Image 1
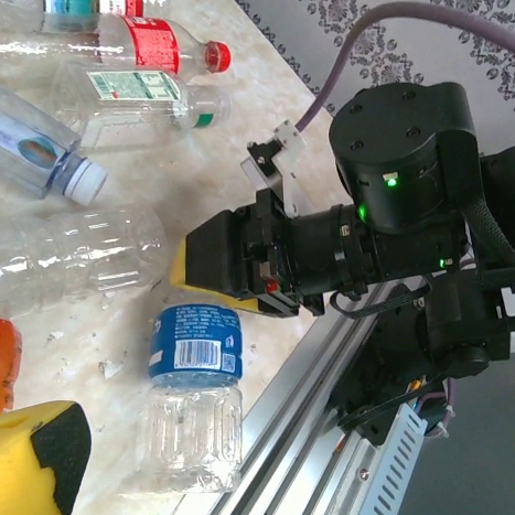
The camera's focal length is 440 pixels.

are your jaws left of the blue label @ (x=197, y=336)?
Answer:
No
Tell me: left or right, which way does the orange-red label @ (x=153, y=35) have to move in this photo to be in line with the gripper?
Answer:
Right
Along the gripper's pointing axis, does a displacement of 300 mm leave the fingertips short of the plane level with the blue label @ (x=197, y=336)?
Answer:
No
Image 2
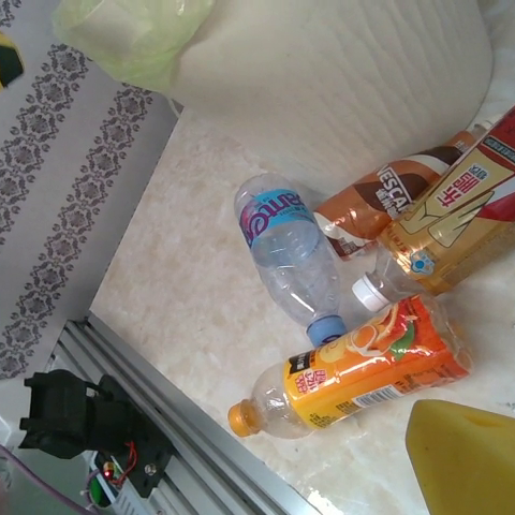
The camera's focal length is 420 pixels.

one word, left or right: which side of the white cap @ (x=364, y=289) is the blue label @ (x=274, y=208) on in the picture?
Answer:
Left
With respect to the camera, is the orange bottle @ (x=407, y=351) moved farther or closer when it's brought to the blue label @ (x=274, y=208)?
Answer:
Farther
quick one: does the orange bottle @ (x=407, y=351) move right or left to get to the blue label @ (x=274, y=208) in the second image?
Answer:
Left
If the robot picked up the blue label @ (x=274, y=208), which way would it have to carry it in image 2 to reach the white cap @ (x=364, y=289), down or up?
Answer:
Down
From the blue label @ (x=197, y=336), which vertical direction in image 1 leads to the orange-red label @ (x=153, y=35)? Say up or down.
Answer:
Up
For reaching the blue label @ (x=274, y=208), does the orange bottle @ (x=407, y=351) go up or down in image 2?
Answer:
Up
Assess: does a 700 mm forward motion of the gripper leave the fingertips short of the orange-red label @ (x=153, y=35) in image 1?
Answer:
No
